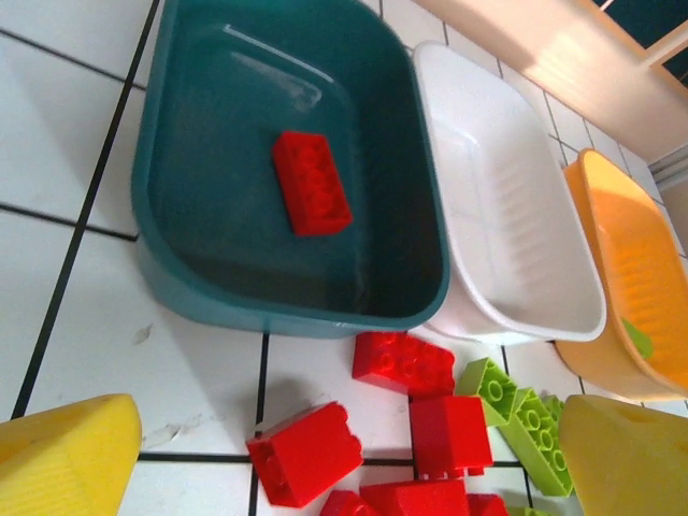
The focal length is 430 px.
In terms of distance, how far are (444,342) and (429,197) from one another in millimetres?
108

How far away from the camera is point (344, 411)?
20.5 cm

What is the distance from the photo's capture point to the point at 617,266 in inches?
19.38

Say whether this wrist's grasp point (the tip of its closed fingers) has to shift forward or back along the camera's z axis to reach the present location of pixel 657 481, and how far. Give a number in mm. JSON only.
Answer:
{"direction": "back", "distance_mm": 26}

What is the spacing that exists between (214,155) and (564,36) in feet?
1.743

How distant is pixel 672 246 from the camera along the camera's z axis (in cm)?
45.7

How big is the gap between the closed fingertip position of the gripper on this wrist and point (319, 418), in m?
0.111

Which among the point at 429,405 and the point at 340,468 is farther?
the point at 429,405

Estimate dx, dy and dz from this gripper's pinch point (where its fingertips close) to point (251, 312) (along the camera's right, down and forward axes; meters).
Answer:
(-0.036, -0.014, 0.070)

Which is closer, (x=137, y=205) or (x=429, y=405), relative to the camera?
(x=137, y=205)

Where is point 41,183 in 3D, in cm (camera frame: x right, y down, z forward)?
(-14.4, -3.7, 20.2)

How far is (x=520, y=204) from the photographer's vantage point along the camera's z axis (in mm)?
394

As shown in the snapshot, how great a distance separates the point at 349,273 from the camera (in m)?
0.277

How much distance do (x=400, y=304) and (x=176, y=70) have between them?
0.200 meters

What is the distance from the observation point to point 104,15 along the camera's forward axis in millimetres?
259

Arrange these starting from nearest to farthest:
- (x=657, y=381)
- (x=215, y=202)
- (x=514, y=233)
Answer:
1. (x=215, y=202)
2. (x=657, y=381)
3. (x=514, y=233)

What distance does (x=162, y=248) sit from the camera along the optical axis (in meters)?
0.153

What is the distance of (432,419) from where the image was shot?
246 mm

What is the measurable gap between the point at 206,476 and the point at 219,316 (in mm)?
72

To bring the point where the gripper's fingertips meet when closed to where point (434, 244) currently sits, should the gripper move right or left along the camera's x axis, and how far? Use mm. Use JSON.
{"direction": "right", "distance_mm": 51}

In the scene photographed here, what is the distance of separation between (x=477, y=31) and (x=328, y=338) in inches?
19.43

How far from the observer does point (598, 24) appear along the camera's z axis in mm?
543

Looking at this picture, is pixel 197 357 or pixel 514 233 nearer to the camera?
pixel 197 357

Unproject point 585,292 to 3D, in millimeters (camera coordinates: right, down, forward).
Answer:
(188, 25, 327)

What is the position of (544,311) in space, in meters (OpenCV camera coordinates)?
(0.167, 0.042, 0.349)

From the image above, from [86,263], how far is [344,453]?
150 mm

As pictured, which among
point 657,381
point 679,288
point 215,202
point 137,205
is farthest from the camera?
point 679,288
